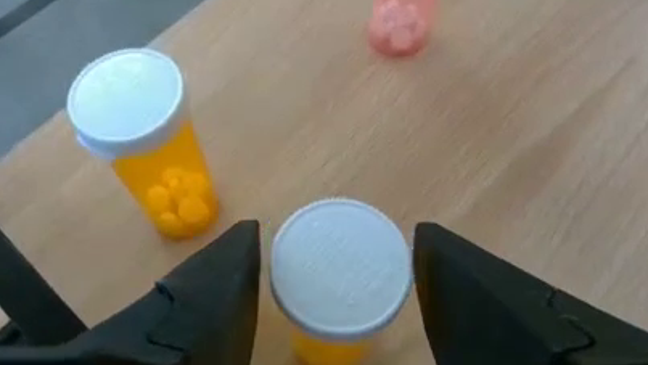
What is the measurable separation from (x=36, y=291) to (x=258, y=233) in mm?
58

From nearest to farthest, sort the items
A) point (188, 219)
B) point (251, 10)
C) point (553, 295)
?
point (553, 295), point (188, 219), point (251, 10)

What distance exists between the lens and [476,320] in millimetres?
81

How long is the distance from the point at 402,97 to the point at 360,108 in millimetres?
16

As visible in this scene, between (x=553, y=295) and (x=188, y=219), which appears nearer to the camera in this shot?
(x=553, y=295)

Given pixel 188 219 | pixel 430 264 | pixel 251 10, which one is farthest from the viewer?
pixel 251 10

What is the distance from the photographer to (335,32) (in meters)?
0.200

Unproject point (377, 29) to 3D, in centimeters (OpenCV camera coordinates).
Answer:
(1.9, -5.6, 19.0)

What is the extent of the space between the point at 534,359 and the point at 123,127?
0.279 ft

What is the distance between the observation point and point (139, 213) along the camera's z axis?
0.163 meters

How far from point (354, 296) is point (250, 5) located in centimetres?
15.2

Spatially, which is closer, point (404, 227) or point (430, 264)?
point (430, 264)

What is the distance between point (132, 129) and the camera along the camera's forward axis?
105 millimetres

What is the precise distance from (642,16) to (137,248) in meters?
0.203

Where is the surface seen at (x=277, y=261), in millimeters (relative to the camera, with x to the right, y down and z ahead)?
(-9, 14, 94)

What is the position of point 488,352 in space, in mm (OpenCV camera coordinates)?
(24, 25, 78)

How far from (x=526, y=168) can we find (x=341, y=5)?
95mm

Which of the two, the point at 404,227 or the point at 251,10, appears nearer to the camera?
the point at 404,227

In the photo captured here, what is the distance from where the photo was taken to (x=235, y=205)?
16.7 cm

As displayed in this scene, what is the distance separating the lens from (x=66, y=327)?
4.49 inches

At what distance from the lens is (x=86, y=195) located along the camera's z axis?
165 millimetres

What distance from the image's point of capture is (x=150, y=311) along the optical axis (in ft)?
0.218

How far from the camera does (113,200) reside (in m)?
0.164
